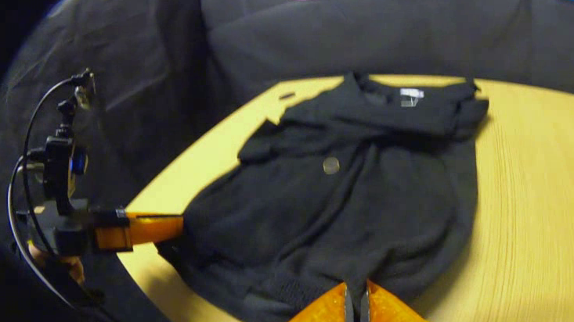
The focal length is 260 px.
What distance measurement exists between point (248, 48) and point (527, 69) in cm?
90.4

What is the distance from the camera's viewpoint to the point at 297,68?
0.853m

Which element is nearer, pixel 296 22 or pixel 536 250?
pixel 536 250

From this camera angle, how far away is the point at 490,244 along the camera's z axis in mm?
207

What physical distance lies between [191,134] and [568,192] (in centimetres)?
123.0

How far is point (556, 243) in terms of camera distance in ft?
0.533

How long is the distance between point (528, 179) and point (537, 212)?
0.074 meters

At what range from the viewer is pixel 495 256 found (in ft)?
0.631

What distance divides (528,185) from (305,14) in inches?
30.21

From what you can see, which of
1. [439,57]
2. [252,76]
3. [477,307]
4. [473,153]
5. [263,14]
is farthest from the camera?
[252,76]

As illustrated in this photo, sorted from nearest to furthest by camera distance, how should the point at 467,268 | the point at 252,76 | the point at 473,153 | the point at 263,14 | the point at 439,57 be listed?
1. the point at 467,268
2. the point at 473,153
3. the point at 439,57
4. the point at 263,14
5. the point at 252,76

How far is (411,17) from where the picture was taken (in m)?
0.561

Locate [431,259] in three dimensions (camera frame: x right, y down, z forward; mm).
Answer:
(134, 103, 198)

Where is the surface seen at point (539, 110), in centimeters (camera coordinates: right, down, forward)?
(55.4, -17.4, 37.5)

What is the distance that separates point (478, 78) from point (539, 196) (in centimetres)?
50.9

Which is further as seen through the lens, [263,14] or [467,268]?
[263,14]

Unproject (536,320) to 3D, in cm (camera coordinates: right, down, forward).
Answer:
(23.1, 16.6, 10.8)

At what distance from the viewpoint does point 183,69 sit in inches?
36.15

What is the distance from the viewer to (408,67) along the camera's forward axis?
667 millimetres

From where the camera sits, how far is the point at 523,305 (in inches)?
5.13

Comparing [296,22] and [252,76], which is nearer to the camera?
[296,22]

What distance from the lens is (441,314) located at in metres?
0.170

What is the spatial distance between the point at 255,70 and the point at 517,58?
0.871 meters
